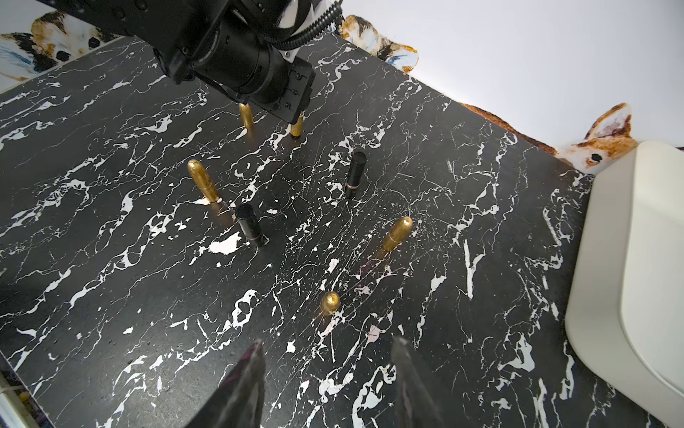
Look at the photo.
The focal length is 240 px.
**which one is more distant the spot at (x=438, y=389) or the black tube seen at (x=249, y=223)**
It's the black tube seen at (x=249, y=223).

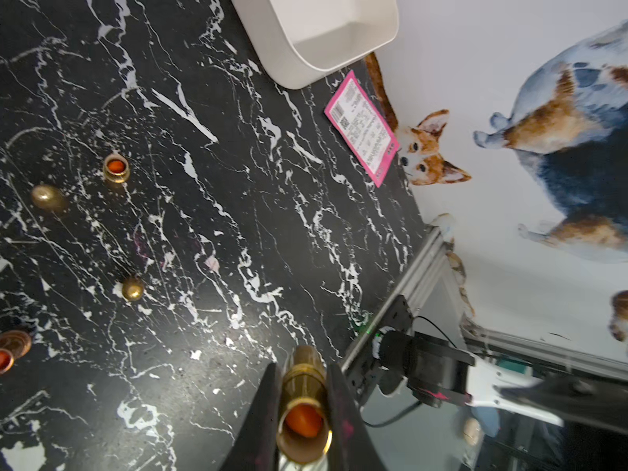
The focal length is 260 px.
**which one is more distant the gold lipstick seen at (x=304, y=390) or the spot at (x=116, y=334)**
It's the spot at (x=116, y=334).

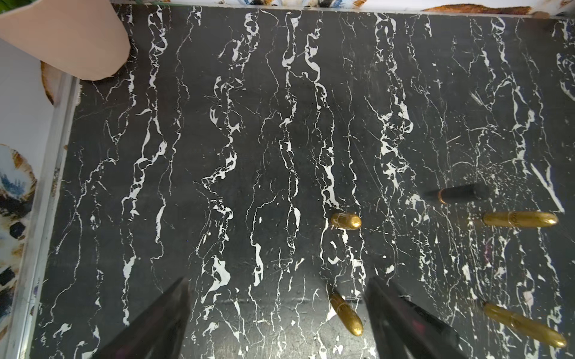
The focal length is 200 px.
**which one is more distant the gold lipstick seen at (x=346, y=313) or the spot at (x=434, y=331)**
It's the gold lipstick seen at (x=346, y=313).

